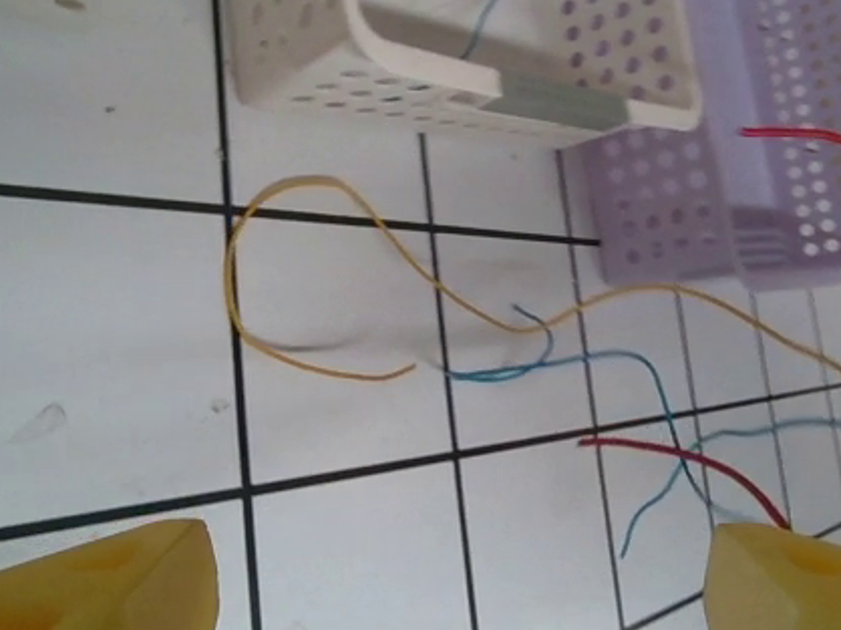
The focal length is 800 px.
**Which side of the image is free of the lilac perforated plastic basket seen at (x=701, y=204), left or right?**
Left

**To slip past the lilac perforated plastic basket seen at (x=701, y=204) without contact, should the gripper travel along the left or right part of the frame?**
Left

